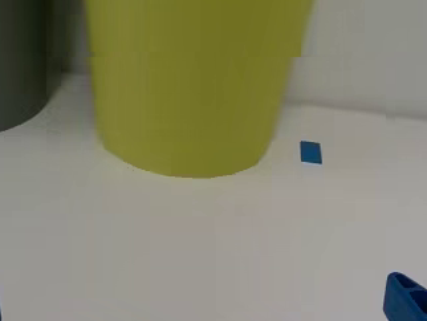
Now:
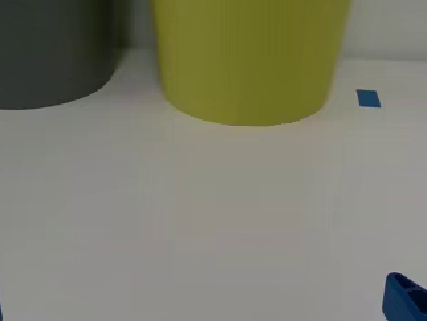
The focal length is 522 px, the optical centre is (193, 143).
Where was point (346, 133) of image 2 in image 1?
[285, 191]
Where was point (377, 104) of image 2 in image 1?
[318, 159]
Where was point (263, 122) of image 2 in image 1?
[199, 174]
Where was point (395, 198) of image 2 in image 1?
[328, 272]
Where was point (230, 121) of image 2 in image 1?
[164, 170]
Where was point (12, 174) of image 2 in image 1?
out of view
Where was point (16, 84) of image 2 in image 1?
out of view
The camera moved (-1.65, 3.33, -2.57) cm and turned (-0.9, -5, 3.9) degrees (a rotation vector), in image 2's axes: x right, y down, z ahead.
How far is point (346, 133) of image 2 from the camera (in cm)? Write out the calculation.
Match in image 1: (285, 191)
Lens distortion: small
Corrected for the turn = (285, 191) rotated by (0.9, 5, -3.9) degrees = (336, 176)
Shift in y = 176 - 133 = 43 px
Pixels from centre = 176 - 143 = 33 px
Depth = (focal length * move down - pixels from centre * move ahead) / shift = (522 * 3.33 - 33 * (-2.57)) / 43 = (1738.26 - (-84.81)) / 43 = 1823.07 / 43 = 42.4 cm
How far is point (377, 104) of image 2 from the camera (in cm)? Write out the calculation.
Match in image 1: (318, 159)
Lens distortion: small
Corrected for the turn = (318, 159) rotated by (0.9, 5, -3.9) degrees = (368, 141)
Shift in y = 141 - 104 = 37 px
Pixels from centre = 141 - 143 = -2 px
Depth = (focal length * move down - pixels from centre * move ahead) / shift = (522 * 3.33 - (-2) * (-2.57)) / 37 = (1738.26 - 5.14) / 37 = 1733.12 / 37 = 46.8 cm
